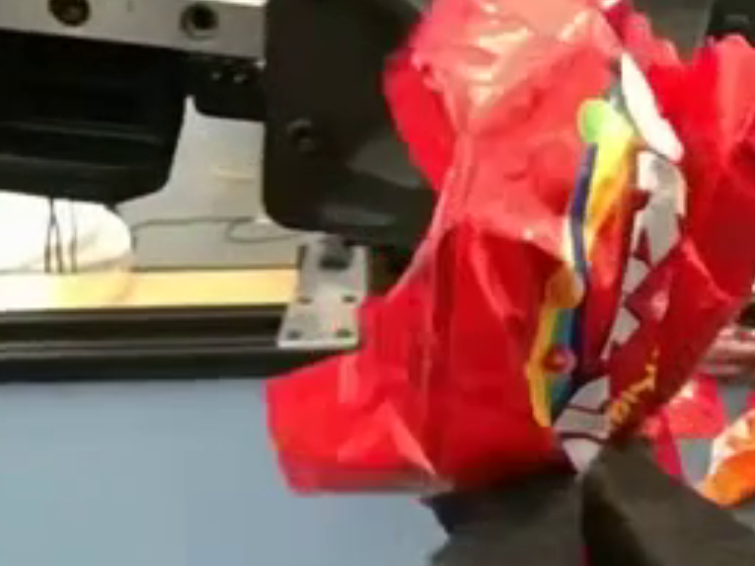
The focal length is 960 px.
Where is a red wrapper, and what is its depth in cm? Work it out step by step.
Pixel: (641, 173)
Opposite edges: (458, 485), (658, 42)
Apparent span = sqrt((658 - 458)^2 + (485 - 42)^2) = 486 px
Actual span ≈ 5.2 cm
Distance from the camera = focal length * actual span / apparent span = 960 * 5.2 / 486 = 10.3 cm
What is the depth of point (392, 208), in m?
0.15
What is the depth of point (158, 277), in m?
0.73
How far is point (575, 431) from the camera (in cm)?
9.9
